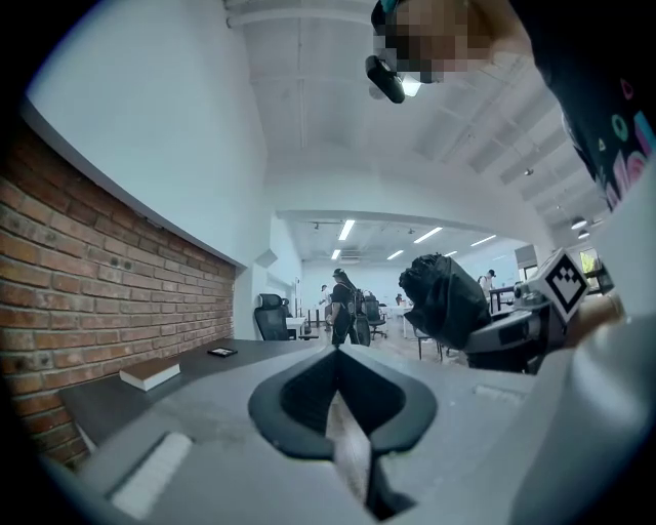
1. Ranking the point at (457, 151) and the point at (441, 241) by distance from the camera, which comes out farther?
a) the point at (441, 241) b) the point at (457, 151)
a) the point at (441, 241)
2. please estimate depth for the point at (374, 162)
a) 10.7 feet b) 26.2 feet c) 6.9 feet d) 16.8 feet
c) 6.9 feet
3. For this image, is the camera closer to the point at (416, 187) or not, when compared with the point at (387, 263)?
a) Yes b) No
a) Yes
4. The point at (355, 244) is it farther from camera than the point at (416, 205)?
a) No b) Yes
b) Yes
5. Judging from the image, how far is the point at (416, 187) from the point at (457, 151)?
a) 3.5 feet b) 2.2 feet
a) 3.5 feet
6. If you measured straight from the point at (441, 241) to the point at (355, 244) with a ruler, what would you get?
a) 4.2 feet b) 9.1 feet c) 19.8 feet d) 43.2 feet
b) 9.1 feet
